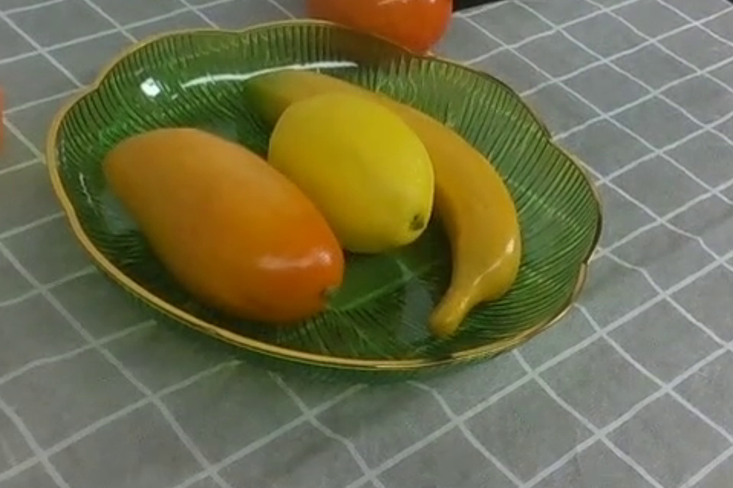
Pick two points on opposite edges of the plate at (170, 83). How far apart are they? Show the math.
Real span ≈ 25.9 cm
Opposite edges: (59, 115), (584, 281)
Span in pixels = √((584 - 59)² + (281 - 115)²) = 551 px
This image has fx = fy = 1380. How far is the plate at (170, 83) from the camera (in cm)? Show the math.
Distance = focal length · real span / span in pixels = 1380 · 25.9 / 551 = 64.9 cm
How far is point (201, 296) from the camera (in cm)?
58.8
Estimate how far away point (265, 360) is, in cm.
58.1
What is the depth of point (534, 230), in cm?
66.5
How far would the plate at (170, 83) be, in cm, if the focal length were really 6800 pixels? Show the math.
Distance = focal length · real span / span in pixels = 6800 · 25.9 / 551 = 319.6 cm
